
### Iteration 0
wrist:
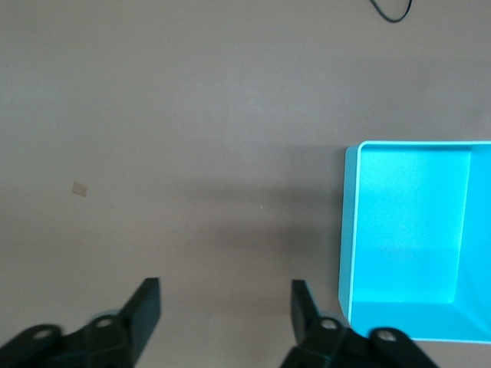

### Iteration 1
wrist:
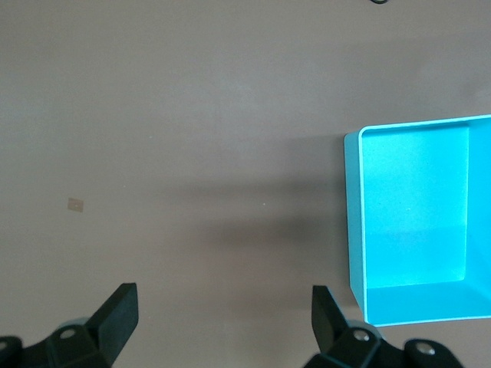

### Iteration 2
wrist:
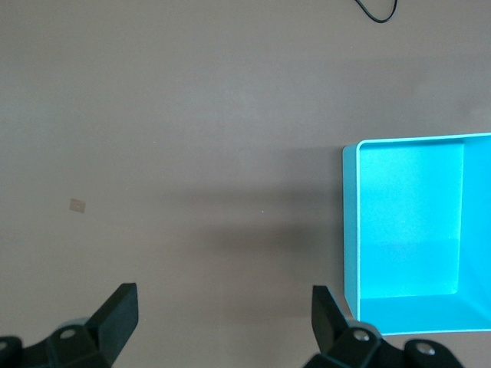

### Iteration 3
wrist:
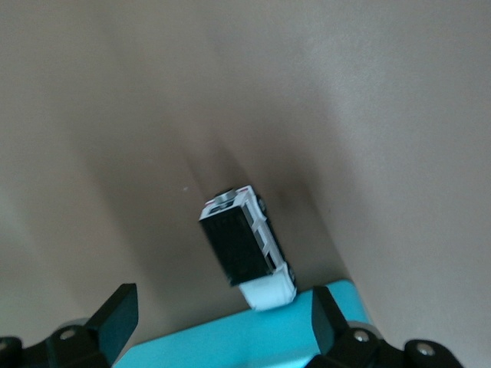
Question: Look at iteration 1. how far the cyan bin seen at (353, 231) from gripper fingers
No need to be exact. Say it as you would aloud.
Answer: Forty centimetres.

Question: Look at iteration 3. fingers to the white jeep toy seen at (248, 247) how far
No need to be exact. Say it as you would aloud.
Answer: Nine centimetres.

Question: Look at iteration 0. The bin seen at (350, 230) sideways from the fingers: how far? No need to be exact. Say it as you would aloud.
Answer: Eighteen centimetres to the right.

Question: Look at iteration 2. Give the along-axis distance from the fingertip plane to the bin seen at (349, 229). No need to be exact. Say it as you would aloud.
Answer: Thirty-five centimetres.

